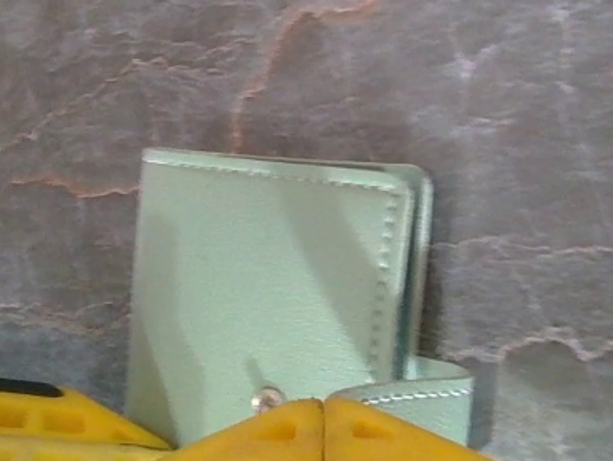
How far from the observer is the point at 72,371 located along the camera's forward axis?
195 millimetres

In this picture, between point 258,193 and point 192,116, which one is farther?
point 192,116

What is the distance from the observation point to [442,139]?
0.132 meters

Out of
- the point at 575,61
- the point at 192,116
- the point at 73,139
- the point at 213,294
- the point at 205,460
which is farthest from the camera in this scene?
the point at 73,139

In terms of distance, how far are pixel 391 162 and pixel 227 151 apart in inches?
1.82

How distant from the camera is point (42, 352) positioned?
202 millimetres

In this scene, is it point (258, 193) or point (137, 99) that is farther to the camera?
point (137, 99)

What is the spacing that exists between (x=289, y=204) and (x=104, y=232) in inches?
3.20

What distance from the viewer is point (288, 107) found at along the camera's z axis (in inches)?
5.98

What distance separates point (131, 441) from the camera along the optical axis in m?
0.150

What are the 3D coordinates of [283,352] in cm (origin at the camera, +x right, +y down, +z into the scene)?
(-0.5, 2.5, 13.2)

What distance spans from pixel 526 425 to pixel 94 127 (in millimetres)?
143

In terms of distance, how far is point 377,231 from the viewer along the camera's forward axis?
0.120 m

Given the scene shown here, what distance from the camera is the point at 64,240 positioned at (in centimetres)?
19.6

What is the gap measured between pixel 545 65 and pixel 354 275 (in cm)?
5.7

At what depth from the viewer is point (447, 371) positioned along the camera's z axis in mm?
132

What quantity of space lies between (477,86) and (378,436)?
78 millimetres

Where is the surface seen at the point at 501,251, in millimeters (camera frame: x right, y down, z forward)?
(40, 4, 127)

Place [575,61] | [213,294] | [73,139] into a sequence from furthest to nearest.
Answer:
[73,139] → [213,294] → [575,61]

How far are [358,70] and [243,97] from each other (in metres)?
0.033

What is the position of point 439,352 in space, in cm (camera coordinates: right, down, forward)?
(2.9, 2.6, 13.4)

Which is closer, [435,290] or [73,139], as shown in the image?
[435,290]

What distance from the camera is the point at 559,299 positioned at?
0.397 ft
